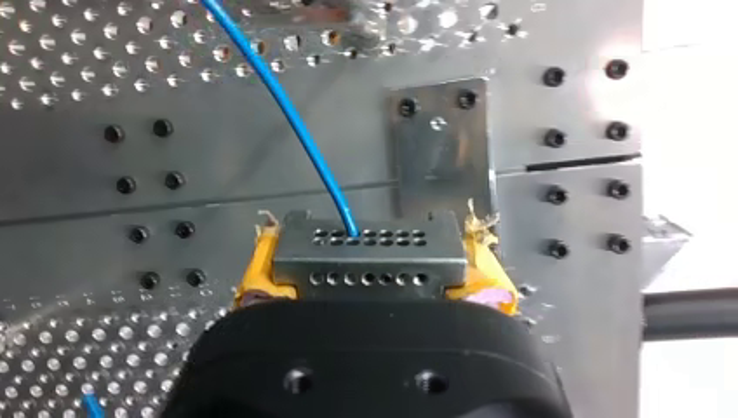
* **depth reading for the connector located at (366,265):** 0.114 m.
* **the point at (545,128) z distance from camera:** 0.290 m.
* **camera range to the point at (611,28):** 0.272 m.
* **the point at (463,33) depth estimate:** 0.282 m.
